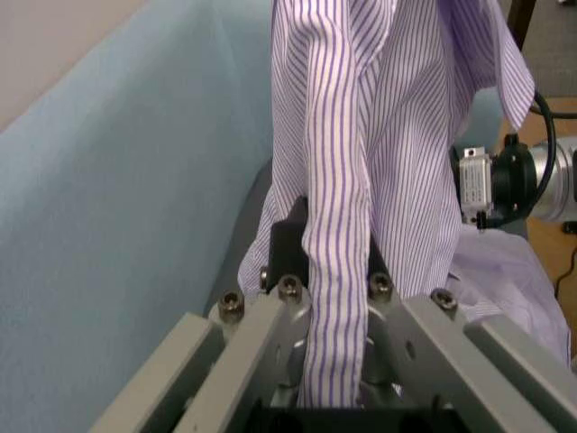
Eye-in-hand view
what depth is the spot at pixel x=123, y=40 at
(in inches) Roughly 20.3 inches.
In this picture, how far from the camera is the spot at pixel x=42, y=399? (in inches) Roughly 15.4 inches.
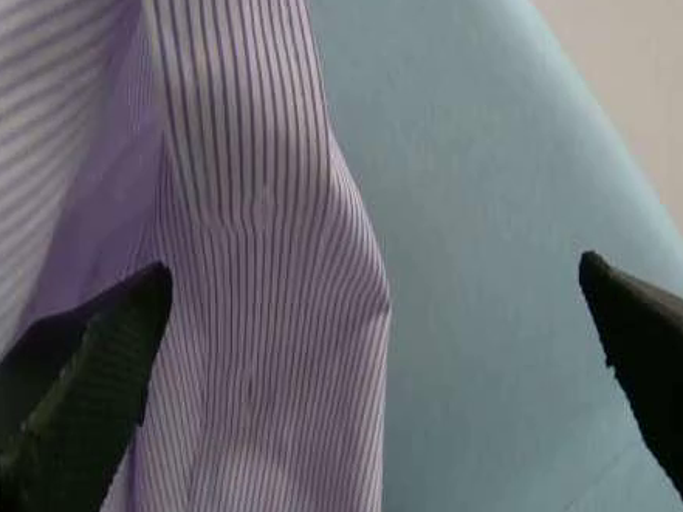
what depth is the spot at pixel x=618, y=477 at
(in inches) Roughly 18.8 inches.
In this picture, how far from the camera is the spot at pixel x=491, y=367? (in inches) Roughly 19.8 inches.
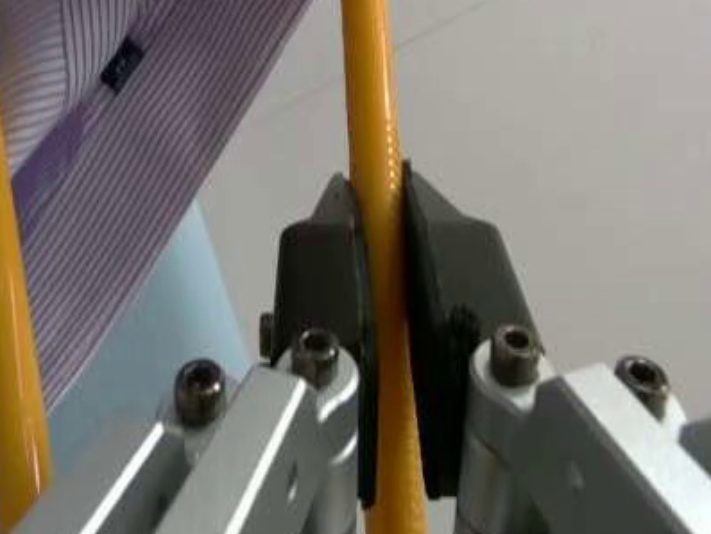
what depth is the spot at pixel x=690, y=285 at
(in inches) Roughly 25.7 inches.
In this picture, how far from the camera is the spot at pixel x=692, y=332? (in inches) Roughly 25.3 inches.
